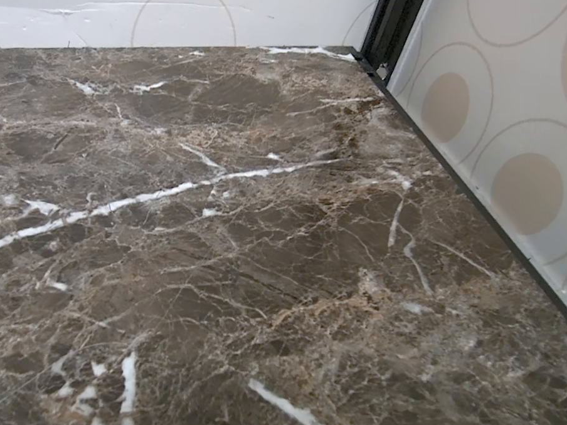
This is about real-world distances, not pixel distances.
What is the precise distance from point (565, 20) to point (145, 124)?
0.292 meters

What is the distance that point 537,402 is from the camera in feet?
0.696

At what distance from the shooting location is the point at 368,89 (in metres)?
0.390

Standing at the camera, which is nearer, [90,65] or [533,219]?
[90,65]

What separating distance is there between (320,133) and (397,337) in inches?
6.32

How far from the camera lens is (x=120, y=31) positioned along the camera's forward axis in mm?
394

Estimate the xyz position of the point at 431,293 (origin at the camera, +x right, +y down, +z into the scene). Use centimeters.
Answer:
(7.6, 4.2, 24.4)

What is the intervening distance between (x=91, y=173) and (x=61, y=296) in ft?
0.289

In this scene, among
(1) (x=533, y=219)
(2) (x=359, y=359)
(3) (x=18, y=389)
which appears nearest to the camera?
(3) (x=18, y=389)

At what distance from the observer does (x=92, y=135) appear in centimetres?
27.3

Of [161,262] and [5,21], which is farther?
[5,21]

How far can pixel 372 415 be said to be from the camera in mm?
186

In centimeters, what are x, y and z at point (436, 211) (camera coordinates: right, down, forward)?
(9.2, 0.2, 29.4)

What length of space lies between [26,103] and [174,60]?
0.423 ft

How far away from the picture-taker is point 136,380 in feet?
0.547

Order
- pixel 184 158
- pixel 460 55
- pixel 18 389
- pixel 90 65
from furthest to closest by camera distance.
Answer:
pixel 460 55
pixel 90 65
pixel 184 158
pixel 18 389

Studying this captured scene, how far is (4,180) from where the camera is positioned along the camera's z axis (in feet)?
0.744

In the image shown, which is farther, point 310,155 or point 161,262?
point 310,155

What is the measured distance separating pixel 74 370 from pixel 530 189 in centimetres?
34.6

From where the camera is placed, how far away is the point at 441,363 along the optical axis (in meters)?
0.214

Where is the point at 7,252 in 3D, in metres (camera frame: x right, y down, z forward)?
(-0.142, 0.019, 0.193)

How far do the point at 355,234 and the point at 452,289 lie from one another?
5.7cm

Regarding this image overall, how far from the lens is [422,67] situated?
0.469m
